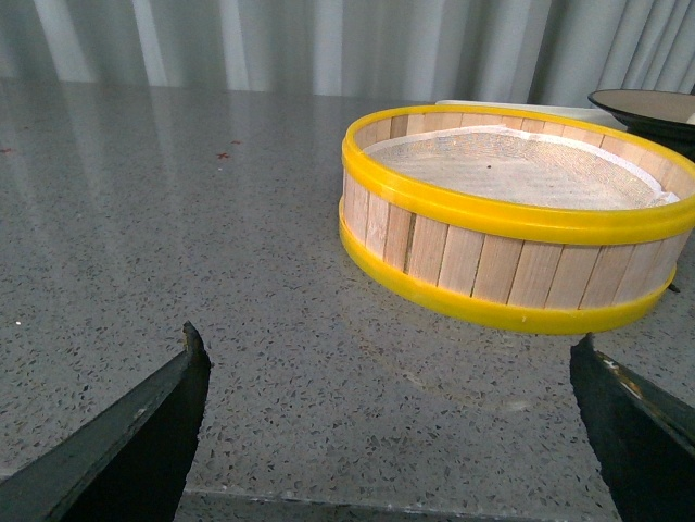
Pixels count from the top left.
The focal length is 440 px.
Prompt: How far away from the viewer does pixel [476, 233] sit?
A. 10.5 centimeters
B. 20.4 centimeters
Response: B.

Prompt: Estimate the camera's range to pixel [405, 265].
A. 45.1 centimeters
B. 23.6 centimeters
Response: B.

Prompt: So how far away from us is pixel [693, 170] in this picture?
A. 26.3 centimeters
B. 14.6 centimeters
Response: A.

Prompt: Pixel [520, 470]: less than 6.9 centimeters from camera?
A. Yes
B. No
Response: B.

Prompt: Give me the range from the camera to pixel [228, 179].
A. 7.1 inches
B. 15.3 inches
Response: B.

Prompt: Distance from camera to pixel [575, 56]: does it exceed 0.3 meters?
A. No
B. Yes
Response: B.

